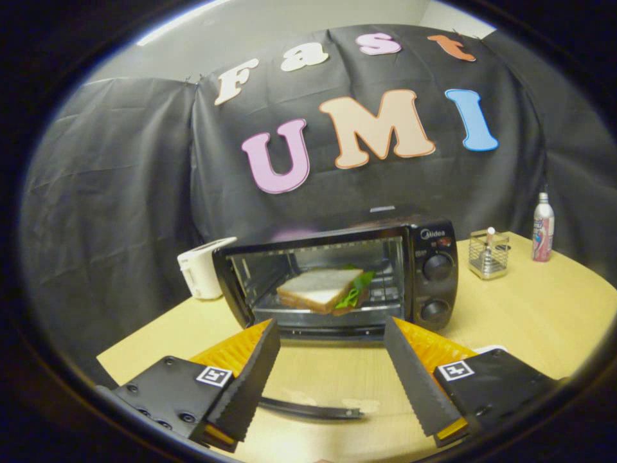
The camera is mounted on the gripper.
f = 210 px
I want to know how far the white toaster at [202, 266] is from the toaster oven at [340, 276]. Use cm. 41.7
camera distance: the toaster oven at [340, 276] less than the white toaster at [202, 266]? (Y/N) Y
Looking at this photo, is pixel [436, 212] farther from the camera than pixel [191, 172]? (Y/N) N
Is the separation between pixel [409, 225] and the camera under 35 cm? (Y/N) Y
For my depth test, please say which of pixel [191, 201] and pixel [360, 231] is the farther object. pixel [191, 201]
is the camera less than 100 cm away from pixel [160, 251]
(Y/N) Y
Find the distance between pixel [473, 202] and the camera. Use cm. 55.8
